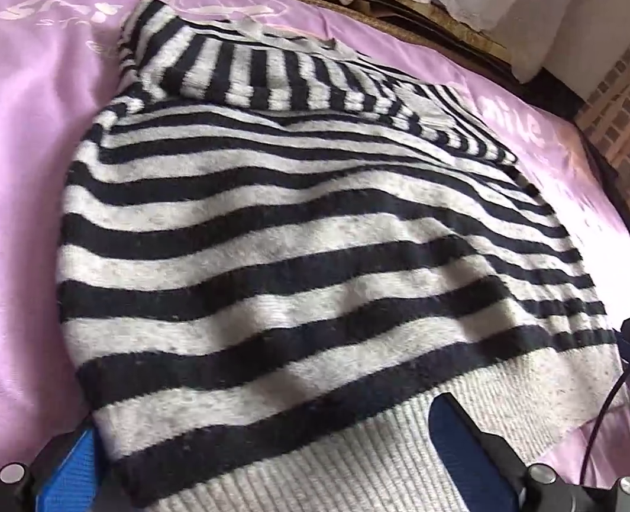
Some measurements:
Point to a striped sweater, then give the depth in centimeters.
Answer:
(300, 240), 14.5 centimeters
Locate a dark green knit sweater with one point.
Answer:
I can't spot any dark green knit sweater.
